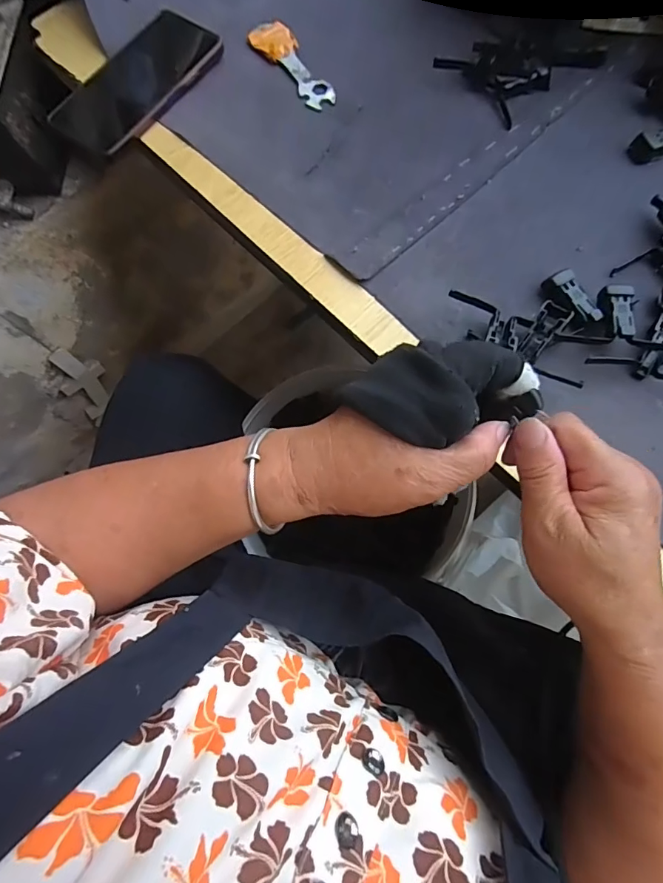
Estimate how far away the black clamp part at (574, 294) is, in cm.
33.3
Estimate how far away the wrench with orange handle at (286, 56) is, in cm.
42.2
